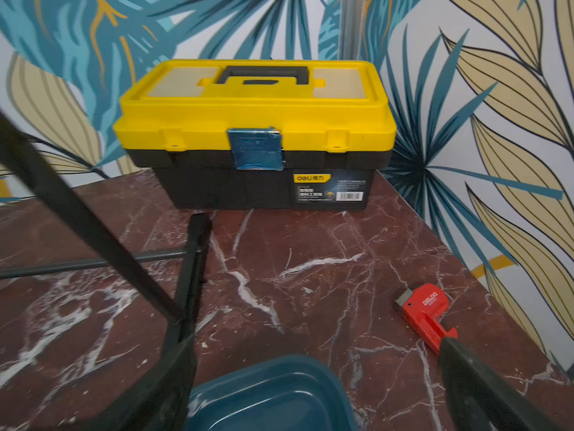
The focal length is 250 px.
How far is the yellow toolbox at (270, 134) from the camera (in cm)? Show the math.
Real size ≈ 34.7 cm
Endpoints: (116, 134), (395, 135)
Size in the image = √((395 − 116)² + (135 − 134)²) = 279 px
Depth = focal length × real size ÷ size in the image = 250 × 34.7 ÷ 279 = 31.1 cm
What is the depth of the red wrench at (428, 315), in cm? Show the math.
Real size ≈ 5.7 cm
Endpoints: (414, 329), (448, 299)
Size in the image = √((448 − 414)² + (329 − 299)²) = 45 px
Depth = focal length × real size ÷ size in the image = 250 × 5.7 ÷ 45 = 31.7 cm
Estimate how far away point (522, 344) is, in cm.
29.6
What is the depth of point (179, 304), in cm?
30.1
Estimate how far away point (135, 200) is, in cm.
44.5
